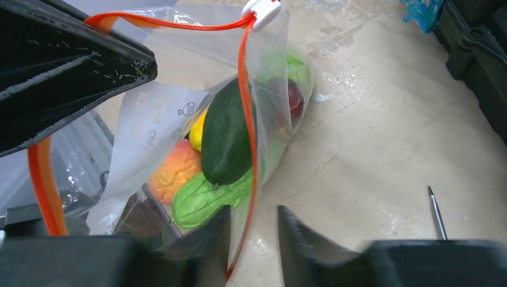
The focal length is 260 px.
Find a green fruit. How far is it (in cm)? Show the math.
Position in the image: (198, 201)
Edges: (172, 213), (251, 172)
Span in the image = √((251 - 172)² + (213 - 172)²) = 89 px
Physical span ≈ 7.4 cm
Distance from the camera = focal length × physical span / span in the image = 260 × 7.4 / 89 = 21.6 cm
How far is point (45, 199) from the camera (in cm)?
12.8
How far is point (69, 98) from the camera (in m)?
0.12
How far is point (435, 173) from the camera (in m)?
0.26
